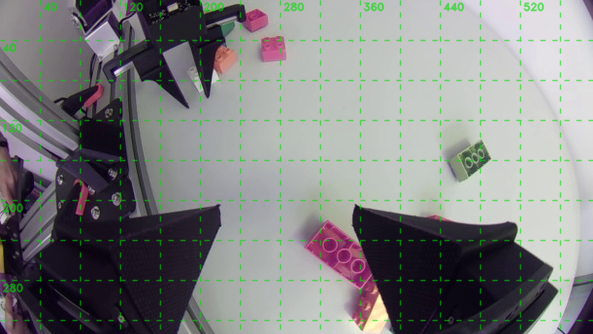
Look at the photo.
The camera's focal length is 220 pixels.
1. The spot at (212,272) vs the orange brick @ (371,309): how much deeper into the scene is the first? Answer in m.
0.037
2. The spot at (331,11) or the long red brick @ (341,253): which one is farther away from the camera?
spot at (331,11)
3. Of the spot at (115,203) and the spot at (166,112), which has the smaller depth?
spot at (115,203)
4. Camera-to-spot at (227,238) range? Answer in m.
0.200
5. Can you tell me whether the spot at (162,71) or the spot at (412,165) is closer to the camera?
spot at (162,71)
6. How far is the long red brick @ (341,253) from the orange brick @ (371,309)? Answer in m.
0.059
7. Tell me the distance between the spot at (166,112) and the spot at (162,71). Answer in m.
0.086
